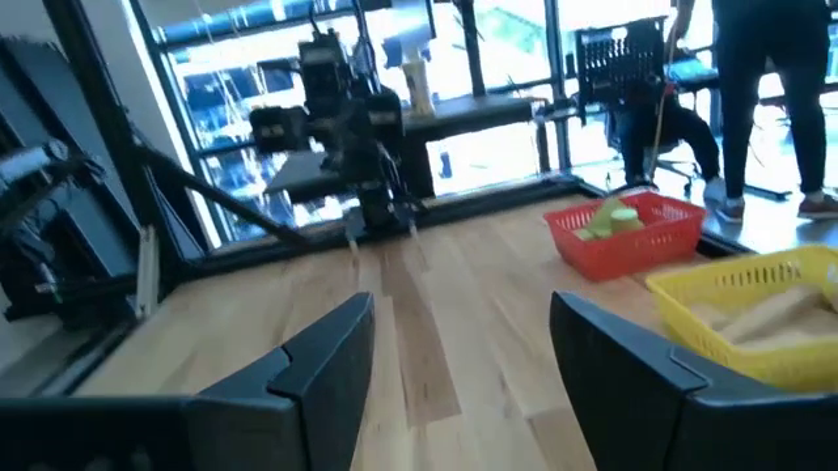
- the yellow bin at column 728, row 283 left-right offset relative to the gripper: Right 250 mm
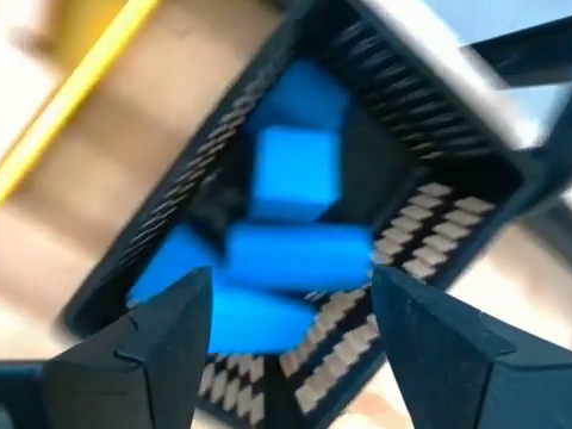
- the blue cube at column 296, row 171 left-right offset relative to the gripper: Right 4 mm
